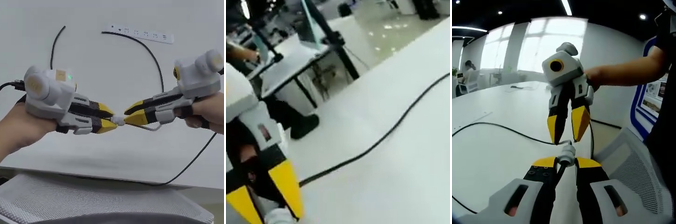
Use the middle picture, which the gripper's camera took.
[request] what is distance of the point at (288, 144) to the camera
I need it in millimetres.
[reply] approximately 549 millimetres
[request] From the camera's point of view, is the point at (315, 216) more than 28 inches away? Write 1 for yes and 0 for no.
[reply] 0
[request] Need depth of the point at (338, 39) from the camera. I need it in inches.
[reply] approximately 27.6 inches
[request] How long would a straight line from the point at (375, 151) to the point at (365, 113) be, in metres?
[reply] approximately 0.137 metres
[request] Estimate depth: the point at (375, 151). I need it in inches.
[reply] approximately 15.0 inches
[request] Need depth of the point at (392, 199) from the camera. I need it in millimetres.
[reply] approximately 280 millimetres
